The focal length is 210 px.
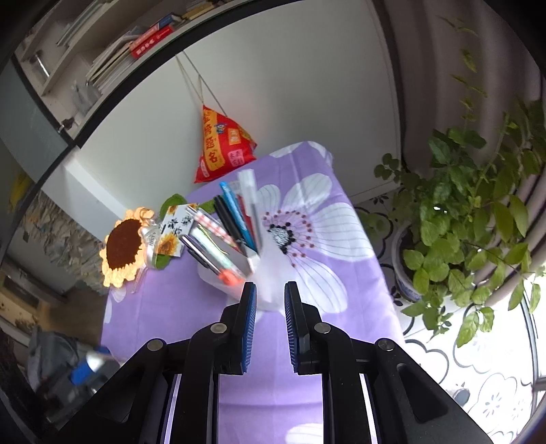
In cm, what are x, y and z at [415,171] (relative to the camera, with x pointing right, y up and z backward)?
(61.2, 26.1, -71.3)

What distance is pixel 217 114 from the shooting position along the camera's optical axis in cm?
45.6

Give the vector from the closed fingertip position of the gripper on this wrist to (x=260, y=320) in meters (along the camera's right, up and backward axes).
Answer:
(-0.014, -0.068, -0.110)

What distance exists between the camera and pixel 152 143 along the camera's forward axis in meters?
0.54

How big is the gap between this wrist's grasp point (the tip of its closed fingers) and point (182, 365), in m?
0.07

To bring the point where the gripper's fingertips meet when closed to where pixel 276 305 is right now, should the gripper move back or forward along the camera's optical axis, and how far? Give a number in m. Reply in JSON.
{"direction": "forward", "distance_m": 0.097}

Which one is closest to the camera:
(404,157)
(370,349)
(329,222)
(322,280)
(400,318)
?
(370,349)

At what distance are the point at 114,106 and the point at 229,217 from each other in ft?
1.98

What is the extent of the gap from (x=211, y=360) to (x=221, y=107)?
601 millimetres

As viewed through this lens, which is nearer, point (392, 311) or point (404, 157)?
point (392, 311)

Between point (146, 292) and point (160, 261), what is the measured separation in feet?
0.26

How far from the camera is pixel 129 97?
40.3 centimetres

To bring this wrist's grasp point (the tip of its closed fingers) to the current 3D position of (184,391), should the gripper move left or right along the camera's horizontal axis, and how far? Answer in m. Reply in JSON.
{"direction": "left", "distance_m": 0.027}

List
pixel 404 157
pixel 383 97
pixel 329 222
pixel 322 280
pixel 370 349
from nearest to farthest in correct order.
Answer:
1. pixel 370 349
2. pixel 322 280
3. pixel 329 222
4. pixel 383 97
5. pixel 404 157

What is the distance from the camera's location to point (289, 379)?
0.603ft

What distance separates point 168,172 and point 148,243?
0.38 meters

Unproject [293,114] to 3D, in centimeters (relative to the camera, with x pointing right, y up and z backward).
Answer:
(6.6, 34.7, -54.4)

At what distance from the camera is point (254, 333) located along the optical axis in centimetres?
23.1

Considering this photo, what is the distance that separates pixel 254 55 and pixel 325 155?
0.33 metres

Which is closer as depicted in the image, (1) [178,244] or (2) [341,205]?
(2) [341,205]

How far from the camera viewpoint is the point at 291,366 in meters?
0.19

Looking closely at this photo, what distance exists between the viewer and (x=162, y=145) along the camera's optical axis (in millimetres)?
549

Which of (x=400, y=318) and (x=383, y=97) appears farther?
(x=400, y=318)

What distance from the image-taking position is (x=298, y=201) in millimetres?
316

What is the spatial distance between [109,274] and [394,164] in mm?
736

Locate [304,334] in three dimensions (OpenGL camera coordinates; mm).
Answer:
(13, -38, -72)

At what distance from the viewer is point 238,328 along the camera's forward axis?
0.278 feet
